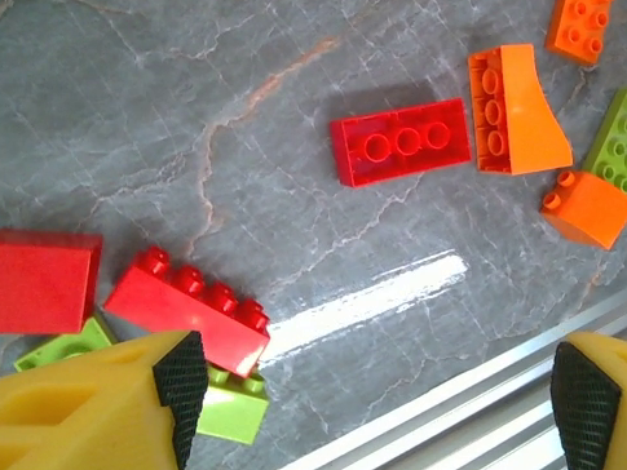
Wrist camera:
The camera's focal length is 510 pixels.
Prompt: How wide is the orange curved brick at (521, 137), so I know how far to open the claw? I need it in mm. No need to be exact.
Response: 39 mm.

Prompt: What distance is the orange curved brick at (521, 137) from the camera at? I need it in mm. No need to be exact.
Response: 251 mm.

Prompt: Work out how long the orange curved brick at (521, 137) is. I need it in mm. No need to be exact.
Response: 62 mm.

